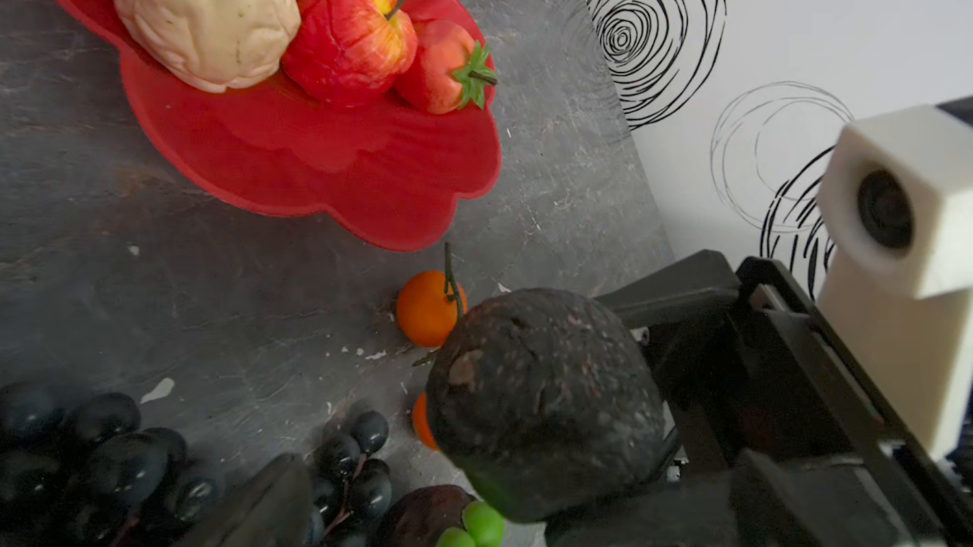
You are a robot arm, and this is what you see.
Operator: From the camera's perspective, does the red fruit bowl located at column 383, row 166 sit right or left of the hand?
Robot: left
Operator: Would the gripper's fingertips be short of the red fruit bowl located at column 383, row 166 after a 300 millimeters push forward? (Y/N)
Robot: N
